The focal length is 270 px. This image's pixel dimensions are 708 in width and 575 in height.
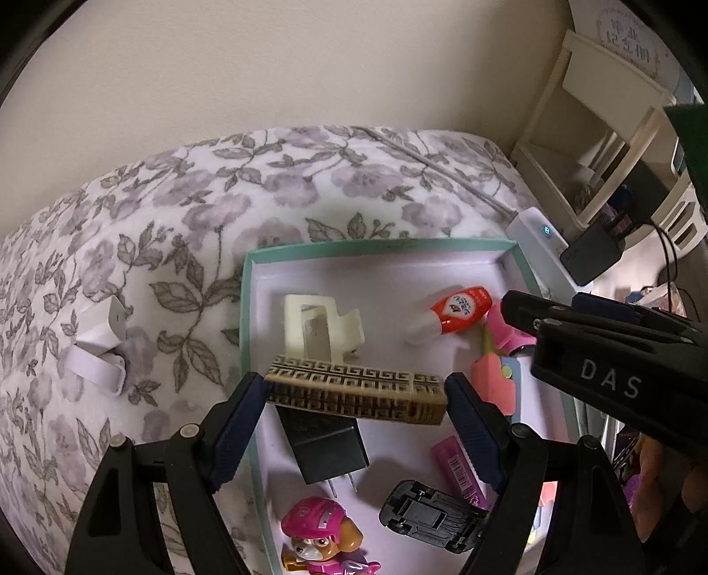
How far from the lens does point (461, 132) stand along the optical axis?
0.347 m

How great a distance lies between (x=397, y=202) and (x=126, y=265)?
0.914ft

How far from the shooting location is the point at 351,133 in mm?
307

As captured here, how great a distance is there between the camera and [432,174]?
281mm

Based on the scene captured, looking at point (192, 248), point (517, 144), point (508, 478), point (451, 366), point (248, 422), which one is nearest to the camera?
point (508, 478)

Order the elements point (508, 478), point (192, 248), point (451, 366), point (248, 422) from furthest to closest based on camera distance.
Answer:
point (192, 248)
point (451, 366)
point (248, 422)
point (508, 478)

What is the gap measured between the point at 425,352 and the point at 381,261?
0.077 m

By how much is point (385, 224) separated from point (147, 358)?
0.234 metres

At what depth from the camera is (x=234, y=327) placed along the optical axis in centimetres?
18.5

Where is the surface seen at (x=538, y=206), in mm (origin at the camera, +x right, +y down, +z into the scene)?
(258, -136, 296)

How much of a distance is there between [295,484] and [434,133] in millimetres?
442

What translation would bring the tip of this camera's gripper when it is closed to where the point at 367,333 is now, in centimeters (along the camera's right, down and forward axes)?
(1.0, -1.4, 6.0)

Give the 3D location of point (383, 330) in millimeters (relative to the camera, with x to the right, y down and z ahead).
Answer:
(22, 19, 192)

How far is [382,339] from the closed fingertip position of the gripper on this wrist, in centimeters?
6.3

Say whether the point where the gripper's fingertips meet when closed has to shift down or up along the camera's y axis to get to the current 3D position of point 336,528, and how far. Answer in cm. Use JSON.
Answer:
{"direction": "down", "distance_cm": 8.1}

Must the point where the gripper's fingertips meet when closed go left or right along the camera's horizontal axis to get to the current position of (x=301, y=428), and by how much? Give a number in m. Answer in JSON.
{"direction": "left", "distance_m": 0.027}

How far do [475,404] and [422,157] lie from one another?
29.9 cm

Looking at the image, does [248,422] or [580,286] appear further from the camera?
[580,286]

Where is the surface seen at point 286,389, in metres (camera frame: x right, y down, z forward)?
(-0.027, 0.034, 0.104)

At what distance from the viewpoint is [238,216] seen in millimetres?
228

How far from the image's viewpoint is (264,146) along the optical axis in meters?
0.281

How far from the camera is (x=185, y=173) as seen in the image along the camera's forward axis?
253 mm

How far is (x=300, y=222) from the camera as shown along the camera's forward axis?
231 mm

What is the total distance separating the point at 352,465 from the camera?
12.9 cm

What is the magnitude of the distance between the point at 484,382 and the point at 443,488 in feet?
0.255

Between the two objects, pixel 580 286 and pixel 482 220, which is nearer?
pixel 580 286

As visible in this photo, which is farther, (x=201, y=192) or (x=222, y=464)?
(x=201, y=192)
